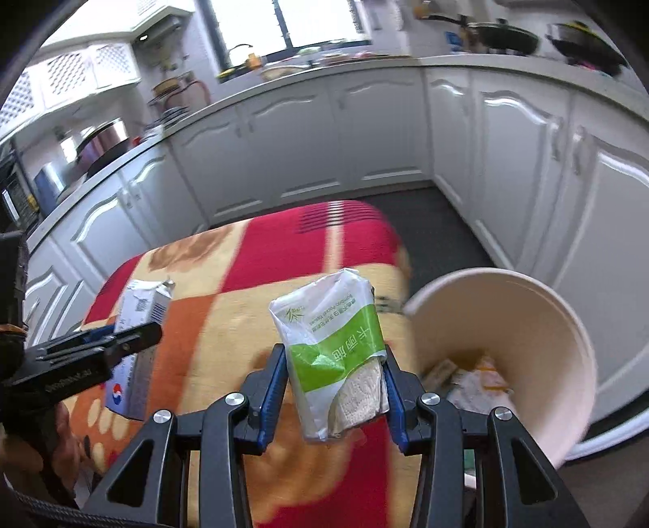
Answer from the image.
### i need the depth for the spot at (387, 79)
Give it in millimetres.
832

### depth check: the spot at (297, 213) vs the spot at (368, 389), which is farther
spot at (297, 213)

### What's the range from the camera to the spot at (439, 179), in millimetres?
1095

### Is the separation between the spot at (146, 119) and the camera under 700 mm? (yes/no)
no

### Where along the depth axis is the spot at (428, 188), counting from the camera, in millimetres?
1246

### I need to know: is the spot at (382, 167) over 560 mm from the camera? (yes/no)
yes

